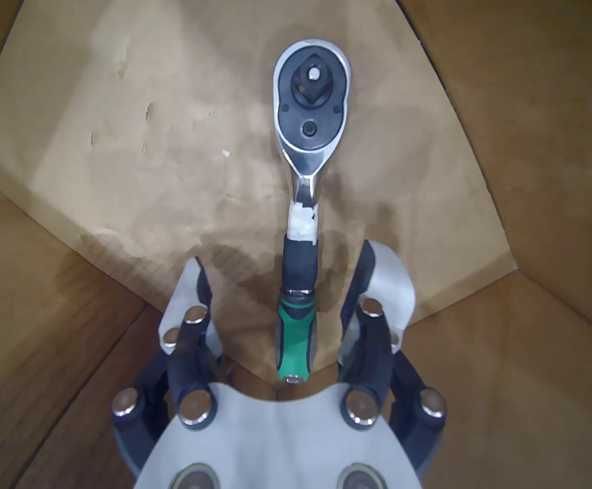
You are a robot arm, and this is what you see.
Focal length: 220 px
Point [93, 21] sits 83 mm from the camera.
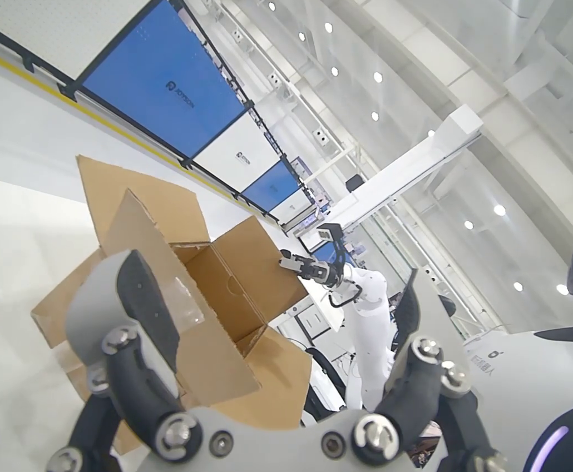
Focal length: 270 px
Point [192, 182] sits 3285 mm from the camera.
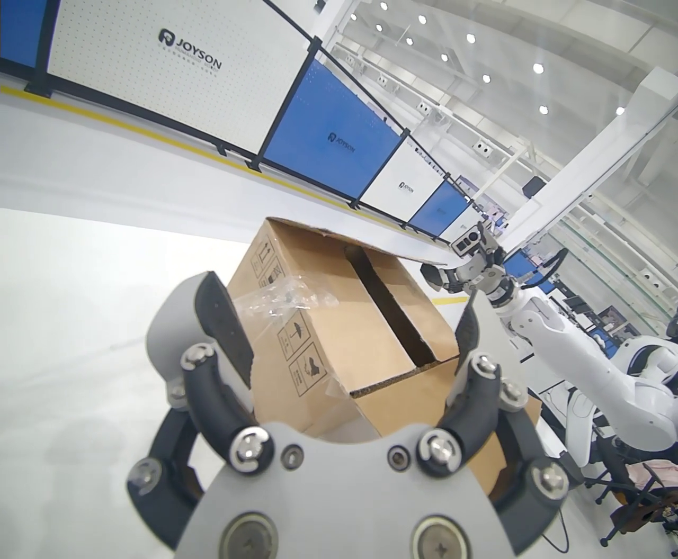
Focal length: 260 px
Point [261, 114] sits 2097 mm from the camera.
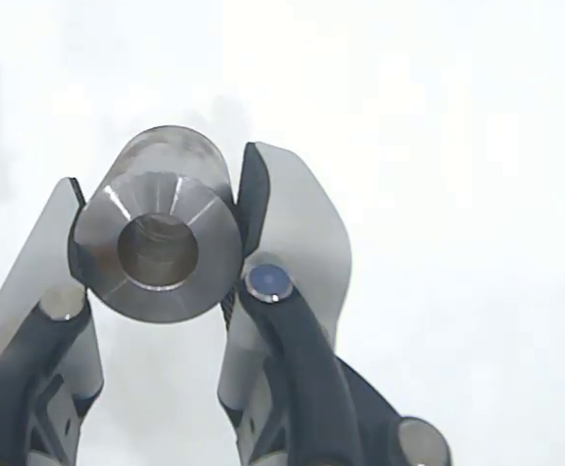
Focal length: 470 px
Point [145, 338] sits 217 mm from the camera.
